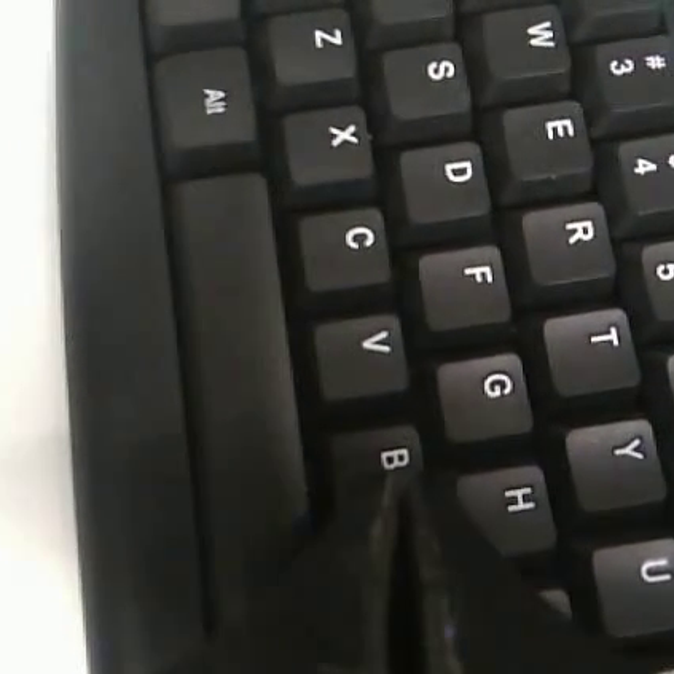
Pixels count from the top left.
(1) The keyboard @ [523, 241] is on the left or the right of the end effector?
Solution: Right.
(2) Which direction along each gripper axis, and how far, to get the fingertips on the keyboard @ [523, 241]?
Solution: 0.8 in right, 1.8 in up, 1.2 in forward.
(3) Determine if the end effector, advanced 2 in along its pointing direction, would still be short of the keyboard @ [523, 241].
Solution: No.
